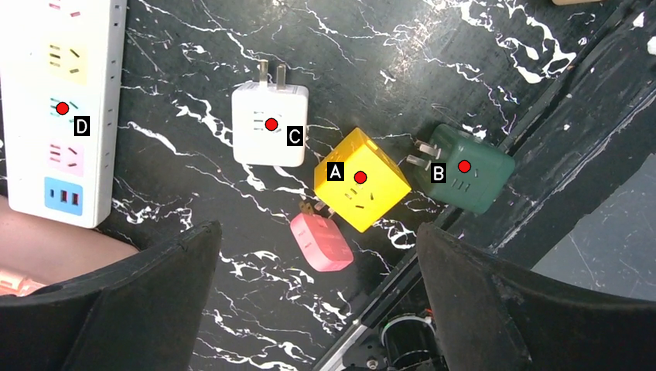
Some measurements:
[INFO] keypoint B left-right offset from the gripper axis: Right: 5 in
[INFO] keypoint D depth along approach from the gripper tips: 6 in
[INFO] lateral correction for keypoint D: Left: 8 in
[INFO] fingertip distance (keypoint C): 5 in
